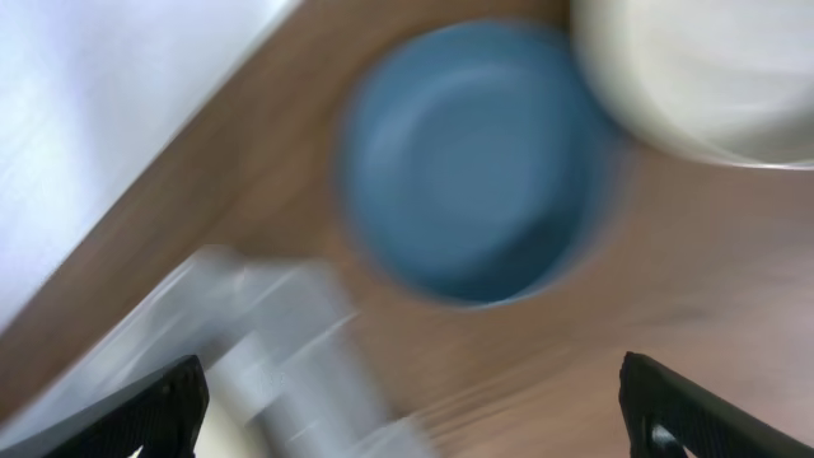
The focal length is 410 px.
Q: How far must the jaws travel forward to reach the level of the blue bowl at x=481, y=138? Reply in plain English.
A: 10.6 in.
Q: Relative to the hand, does the blue bowl fall on the left or right? Reply in plain English.
A: Right, as far as I can tell.
